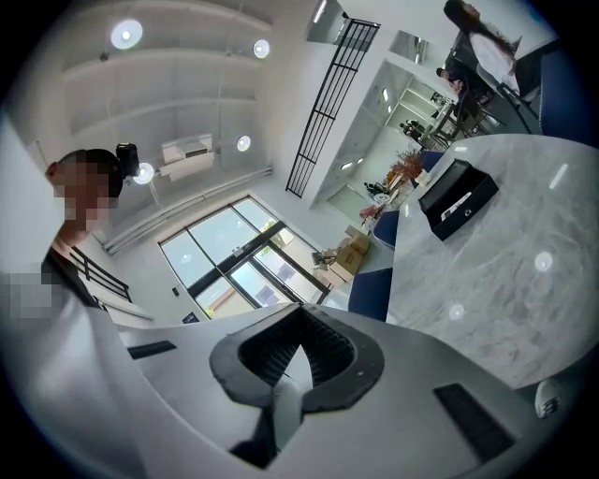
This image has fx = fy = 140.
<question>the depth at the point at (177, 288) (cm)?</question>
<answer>250.5 cm</answer>
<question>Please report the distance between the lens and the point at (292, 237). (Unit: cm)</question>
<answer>455.6 cm</answer>
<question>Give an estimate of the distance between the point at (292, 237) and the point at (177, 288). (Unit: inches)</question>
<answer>136.8 in</answer>
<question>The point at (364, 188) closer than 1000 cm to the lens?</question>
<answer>Yep</answer>
